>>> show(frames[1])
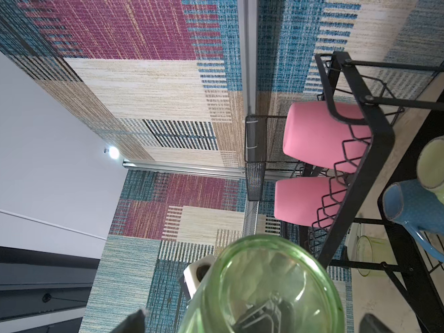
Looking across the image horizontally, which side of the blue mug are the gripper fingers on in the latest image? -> Left
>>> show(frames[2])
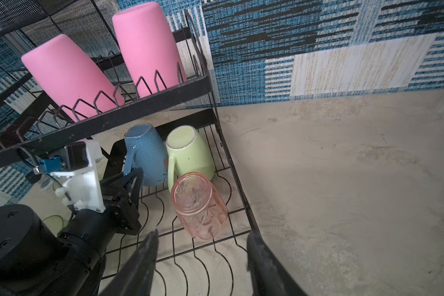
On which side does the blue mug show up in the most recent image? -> Left
